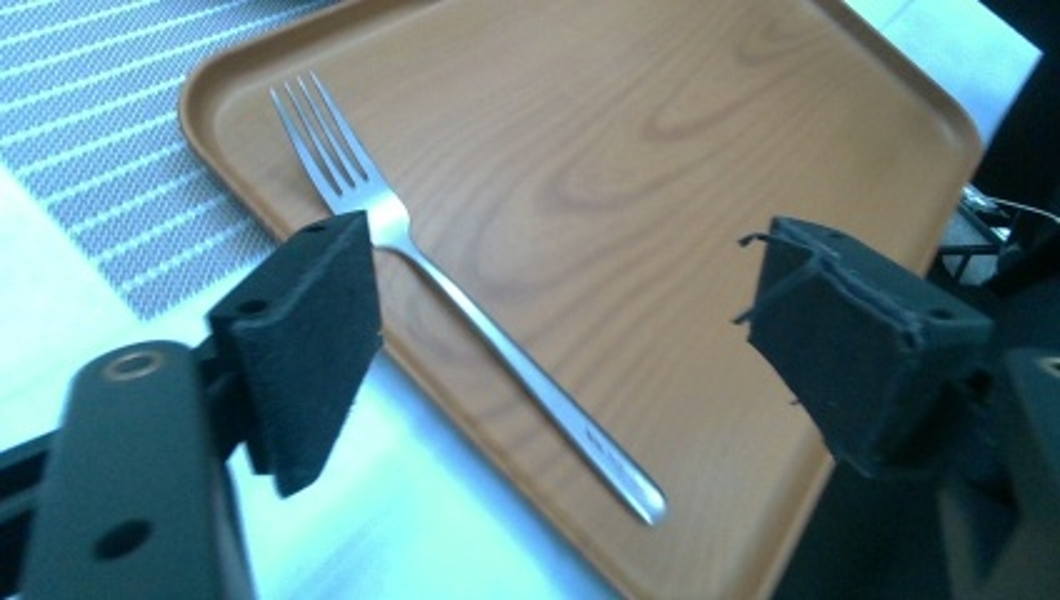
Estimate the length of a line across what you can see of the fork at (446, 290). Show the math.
Real size ≈ 19.3 cm
Edge pixels: (283, 93), (620, 499)
Size in the image = sqrt((620 - 283)^2 + (499 - 93)^2) = 528 px
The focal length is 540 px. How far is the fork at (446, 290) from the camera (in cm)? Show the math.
Distance from the camera = focal length * real size / size in the image = 540 * 19.3 / 528 = 19.7 cm
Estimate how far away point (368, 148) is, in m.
0.21
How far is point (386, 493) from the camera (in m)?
0.17
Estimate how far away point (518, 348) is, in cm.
19.3
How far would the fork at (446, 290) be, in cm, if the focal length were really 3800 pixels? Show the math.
Distance from the camera = focal length * real size / size in the image = 3800 * 19.3 / 528 = 138.9 cm
